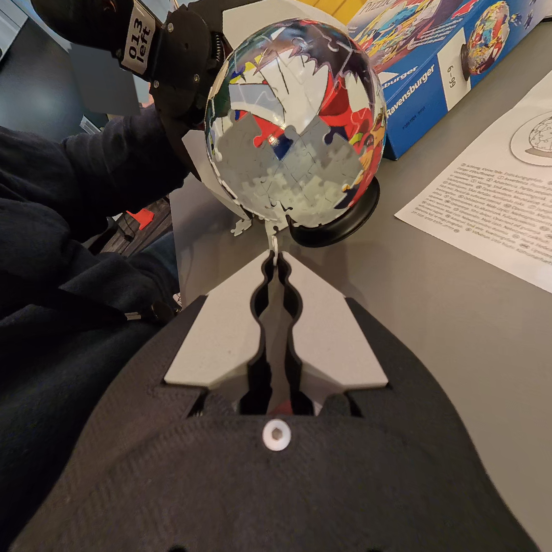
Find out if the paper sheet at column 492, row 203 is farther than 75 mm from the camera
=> Yep.
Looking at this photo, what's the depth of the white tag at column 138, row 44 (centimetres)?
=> About 17.4 cm.
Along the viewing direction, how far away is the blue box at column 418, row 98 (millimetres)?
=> About 173 mm.
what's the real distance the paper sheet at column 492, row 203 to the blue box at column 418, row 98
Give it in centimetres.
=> About 9.8 cm.
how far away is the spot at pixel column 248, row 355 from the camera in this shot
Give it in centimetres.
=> About 7.1 cm.
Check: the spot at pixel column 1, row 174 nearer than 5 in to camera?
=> Nope.
